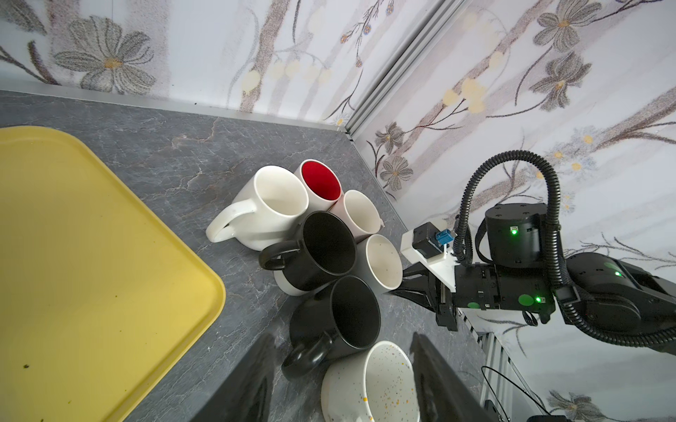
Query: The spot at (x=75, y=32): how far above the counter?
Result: About 49 mm
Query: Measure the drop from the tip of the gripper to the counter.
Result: About 230 mm
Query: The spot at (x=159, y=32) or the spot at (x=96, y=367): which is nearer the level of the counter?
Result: The spot at (x=96, y=367)
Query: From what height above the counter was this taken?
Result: About 312 mm
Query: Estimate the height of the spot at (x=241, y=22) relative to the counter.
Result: About 136 mm
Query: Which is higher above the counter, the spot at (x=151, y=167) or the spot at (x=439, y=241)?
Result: The spot at (x=439, y=241)
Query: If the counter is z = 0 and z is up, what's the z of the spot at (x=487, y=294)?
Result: About 192 mm
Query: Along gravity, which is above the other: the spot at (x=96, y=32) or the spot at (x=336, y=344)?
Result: The spot at (x=336, y=344)
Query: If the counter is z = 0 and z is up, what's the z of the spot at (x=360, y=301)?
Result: About 73 mm
